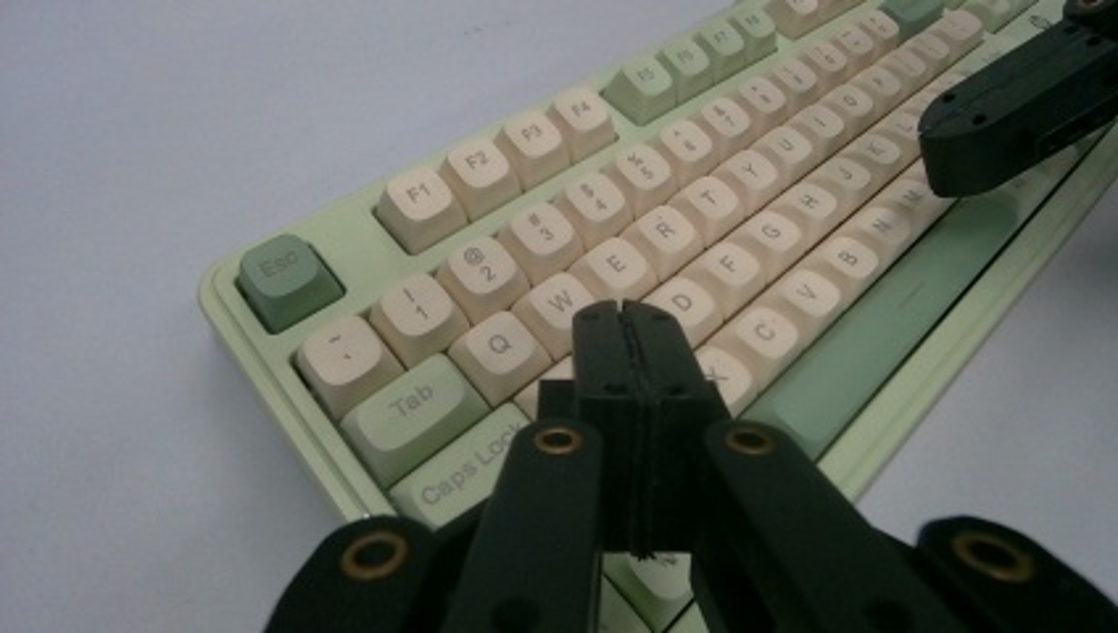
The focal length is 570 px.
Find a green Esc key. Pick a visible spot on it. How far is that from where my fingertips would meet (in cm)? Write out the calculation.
Where the fingertips would meet: pixel (608, 355), depth ≈ 11.4 cm
Green Esc key: pixel (288, 283), depth ≈ 13.0 cm
Ahead = object depth - fingertip depth = 13.0 - 11.4 = 1.6 cm
Right of the fingertips ≈ -7.1 cm
Down from the fingertips ≈ -1.5 cm
Straight-line distance = √(ahead² + right² + down²) = √(1.6² + (-7.1)² + (-1.5)²) = 7.4 cm
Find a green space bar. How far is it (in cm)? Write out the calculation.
Pixel: (821, 391)
Edge pixels: (876, 284), (925, 333)
Size in pixels = √((925 - 876)² + (333 - 284)²) = 69 px
True size ≈ 1.7 cm
Distance = focal length × true size / size in pixels = 570 × 1.7 / 69 = 14.0 cm
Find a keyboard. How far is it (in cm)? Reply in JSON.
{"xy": [705, 188], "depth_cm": 16.4}
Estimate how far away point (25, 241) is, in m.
0.179
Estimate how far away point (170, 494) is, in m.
0.138
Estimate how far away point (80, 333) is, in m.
0.162
